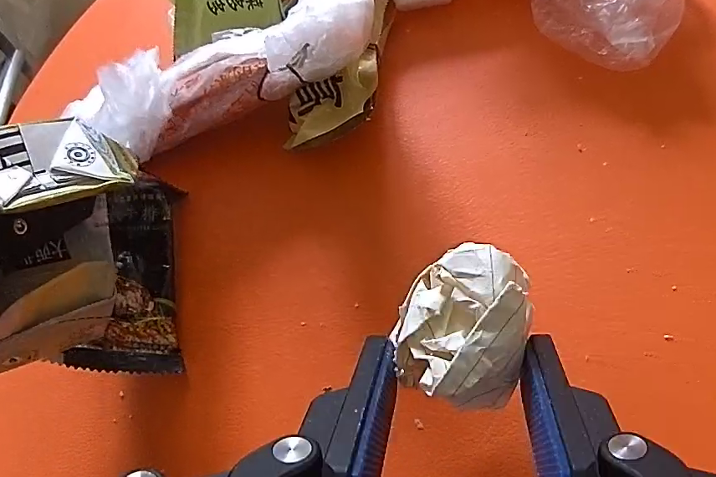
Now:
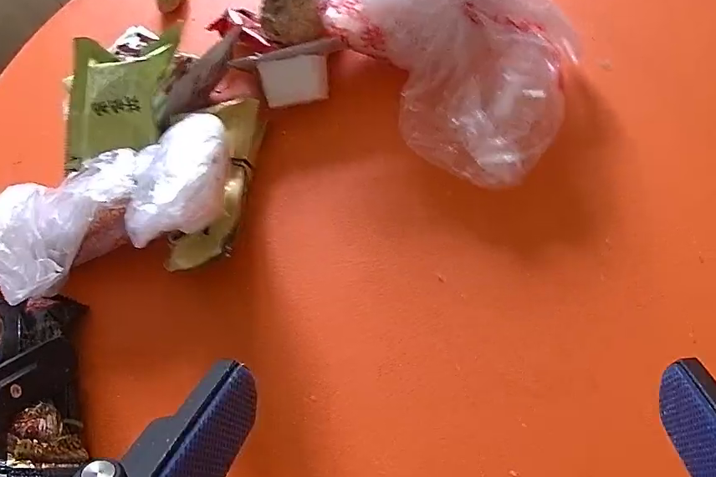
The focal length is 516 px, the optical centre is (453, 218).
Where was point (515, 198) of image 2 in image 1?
[644, 82]
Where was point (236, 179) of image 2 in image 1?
[370, 58]
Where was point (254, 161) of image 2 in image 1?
[382, 51]
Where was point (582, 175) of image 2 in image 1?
[701, 68]
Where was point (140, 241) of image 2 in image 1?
[273, 93]
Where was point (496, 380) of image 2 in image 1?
[642, 243]
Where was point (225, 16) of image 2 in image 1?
out of view
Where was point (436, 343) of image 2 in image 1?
[580, 208]
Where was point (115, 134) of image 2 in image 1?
[235, 22]
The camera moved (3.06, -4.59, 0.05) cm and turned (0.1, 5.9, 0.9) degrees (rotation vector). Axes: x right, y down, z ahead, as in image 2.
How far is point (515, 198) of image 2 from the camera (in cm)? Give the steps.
Match in image 1: (644, 82)
Lens distortion: too large to triangulate
Estimated depth ≈ 19.4 cm
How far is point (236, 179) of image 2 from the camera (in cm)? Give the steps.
Match in image 1: (370, 58)
Lens distortion: too large to triangulate
Estimated depth ≈ 18.6 cm
